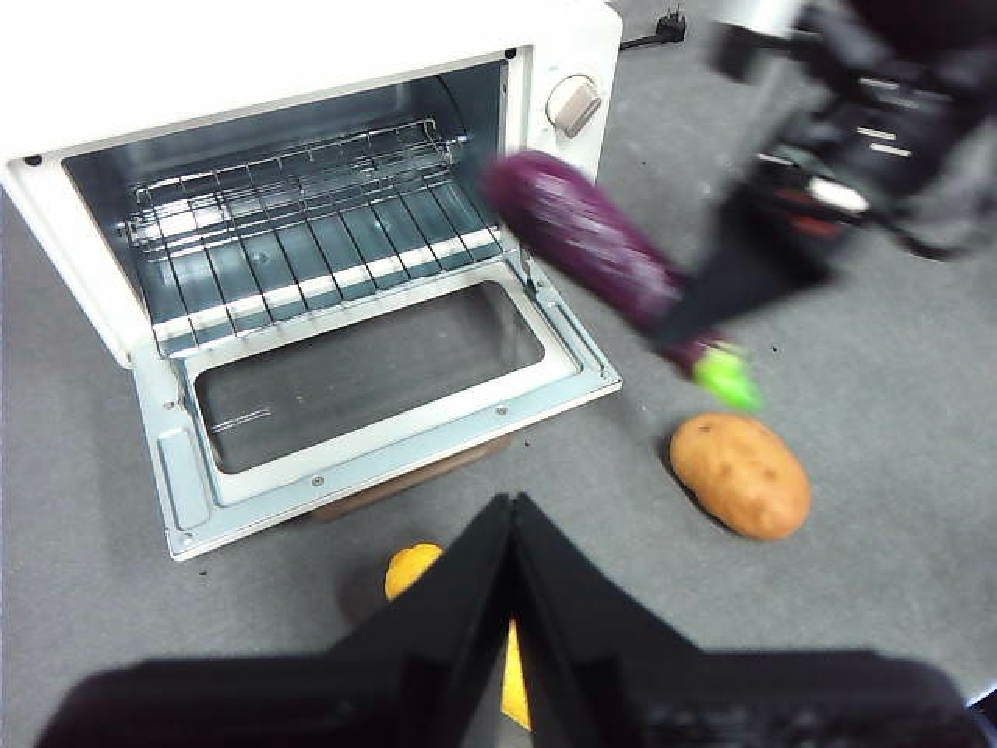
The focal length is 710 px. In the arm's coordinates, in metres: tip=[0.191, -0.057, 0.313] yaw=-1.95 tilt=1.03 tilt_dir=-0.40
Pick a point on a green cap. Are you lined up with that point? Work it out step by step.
Green cap: pixel (722, 373)
Where the gripper would land if lowered straight down: below the image
Gap right in the image ~ 0.091 m
Gap up in the image ~ 0.130 m
Image right, in the arm's axes = (cos(yaw), sin(yaw)) = (cos(-1.95), sin(-1.95)) = (-0.370, -0.929)
Image up, in the arm's axes = (-sin(yaw), cos(yaw)) = (0.929, -0.370)
Move = gap right * image right + gap up * image up = 0.091 * (-0.370, -0.929) + 0.130 * (0.929, -0.370) = (0.087, -0.133) m
Target = tip + move = (0.191, -0.057) + (0.087, -0.133) = (0.278, -0.190) m
Length of the move = sqrt(0.087**2 + (-0.133)**2) = 0.159 m
Lined up (within 0.02 m)? 0.159 >= 0.02, so no
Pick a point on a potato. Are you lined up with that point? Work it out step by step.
Potato: pixel (739, 468)
Where the gripper would land if lowered straight down: below the image
Gap right in the image ~ 0.146 m
Gap up in the image ~ 0.169 m
Image right, in the arm's axes = (cos(yaw), sin(yaw)) = (cos(-1.95), sin(-1.95)) = (-0.370, -0.929)
Image up, in the arm's axes = (-sin(yaw), cos(yaw)) = (0.929, -0.370)
Move = gap right * image right + gap up * image up = 0.146 * (-0.370, -0.929) + 0.169 * (0.929, -0.370) = (0.103, -0.198) m
Target = tip + move = (0.191, -0.057) + (0.103, -0.198) = (0.294, -0.255) m
Length of the move = sqrt(0.103**2 + (-0.198)**2) = 0.223 m
Lined up (within 0.02 m)? 0.223 >= 0.02, so no
